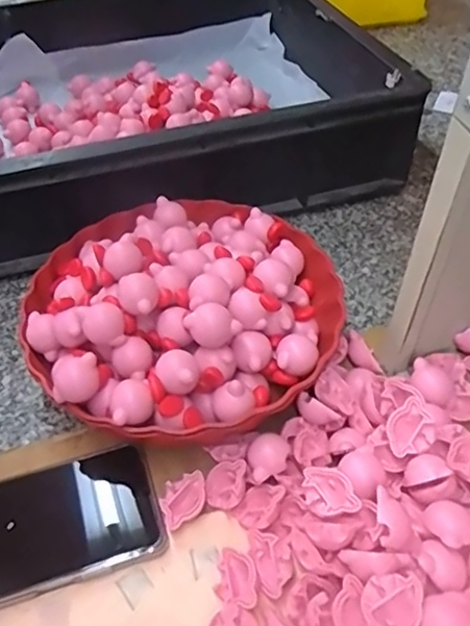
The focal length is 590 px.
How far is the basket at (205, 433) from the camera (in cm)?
46.3
